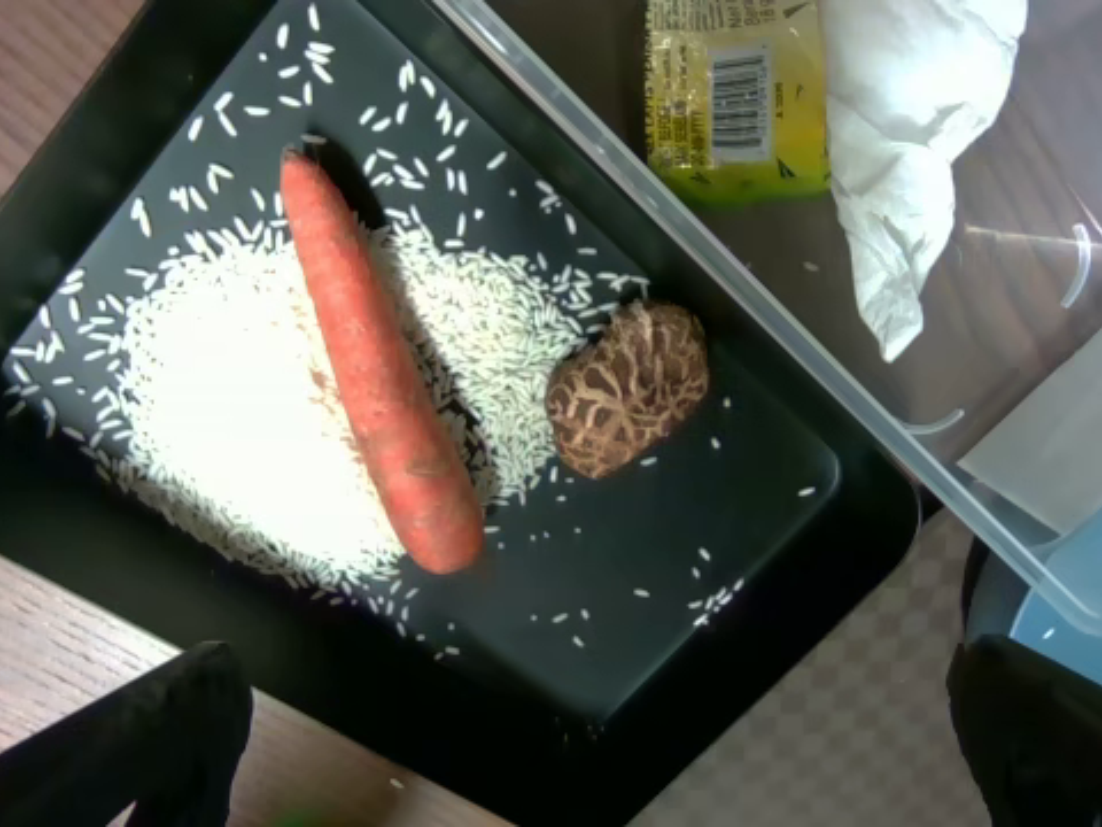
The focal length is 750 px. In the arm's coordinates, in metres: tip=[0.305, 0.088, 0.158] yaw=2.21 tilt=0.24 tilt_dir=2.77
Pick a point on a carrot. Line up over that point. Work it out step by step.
Carrot: at (405, 446)
Where the gripper would land: (498, 356)
Gap right in the image ≈ -0.031 m
Gap up in the image ≈ -0.021 m
Image right, in the arm's axes = (cos(yaw), sin(yaw)) = (cos(2.21), sin(2.21)) = (-0.597, 0.803)
Image up, in the arm's axes = (-sin(yaw), cos(yaw)) = (-0.803, -0.597)
Move = gap right × image right + gap up × image up = -0.031 × (-0.597, 0.803) + (-0.021) × (-0.803, -0.597) = (0.035, -0.012) m
Goal = tip + move = (0.305, 0.088) + (0.035, -0.012) = (0.340, 0.076) m
Length of the move = √(0.035² + (-0.012)²) = 0.037 m
Already lined up (within 0.02 m)? 0.037 ≥ 0.02, so no
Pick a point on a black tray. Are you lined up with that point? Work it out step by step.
Black tray: at (554, 727)
Where the gripper would land: (498, 356)
Gap right in the image ≈ 0.019 m
Gap up in the image ≈ -0.159 m
Image right, in the arm's axes = (cos(yaw), sin(yaw)) = (cos(2.21), sin(2.21)) = (-0.597, 0.803)
Image up, in the arm's axes = (-sin(yaw), cos(yaw)) = (-0.803, -0.597)
Move = gap right × image right + gap up × image up = 0.019 × (-0.597, 0.803) + (-0.159) × (-0.803, -0.597) = (0.116, 0.110) m
Goal = tip + move = (0.305, 0.088) + (0.116, 0.110) = (0.421, 0.198) m
Length of the move = √(0.116² + 0.110²) = 0.160 m
Lined up (within 0.02 m)? 0.160 ≥ 0.02, so no
